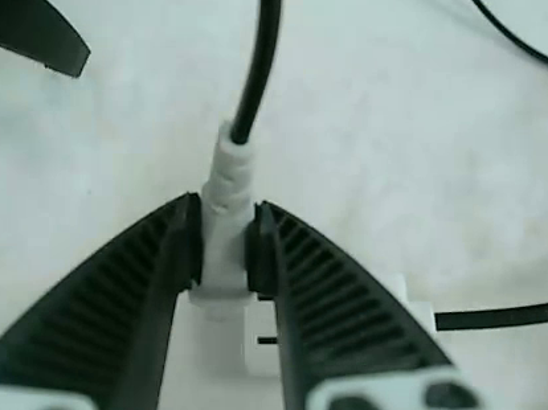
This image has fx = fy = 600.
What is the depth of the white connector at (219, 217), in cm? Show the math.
Physical span: about 1.1 cm
Endpoints: (201, 215), (251, 221)
Span in pixels = sqrt((251 - 201)^2 + (221 - 215)^2) = 50 px
Distance from the camera = focal length * physical span / span in pixels = 600 * 1.1 / 50 = 13.2 cm
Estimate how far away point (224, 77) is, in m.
0.257
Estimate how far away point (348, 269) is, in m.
0.106
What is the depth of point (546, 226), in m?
0.210
